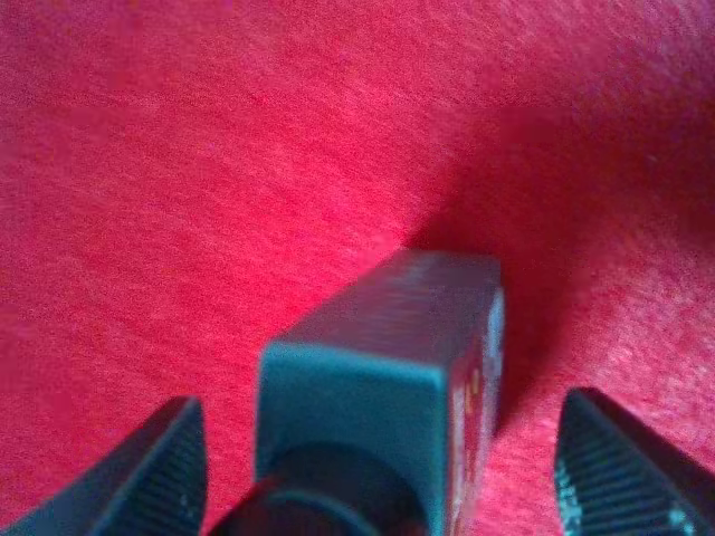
**Which of the point at (670, 393) and the bottle at pixel (391, 336) is at the front, depth-wise?**
bottle at pixel (391, 336)

**For this image, is the point at (685, 370) less than 10 inches away from the camera? True or false?**
True.

**Can you measure the point at (670, 393) to the bottle at pixel (391, 336)? Give it in inches. Just the number.**
4

**Depth to the point at (678, 287), please. Give it in inches. Just the number.**
7

**The point at (531, 161) — depth? Give it in inches. Just the number.**
8

**What depth would a depth sensor at the camera report for the point at (487, 168)? Give it in inches. Just the number.**
8

**Give the depth of the point at (525, 307) relative to the camera. Give it in inches. Just the number.**
8

**Determine the distance from the point at (503, 69) to the point at (487, 168). Give it in inches. Just the number.**
1

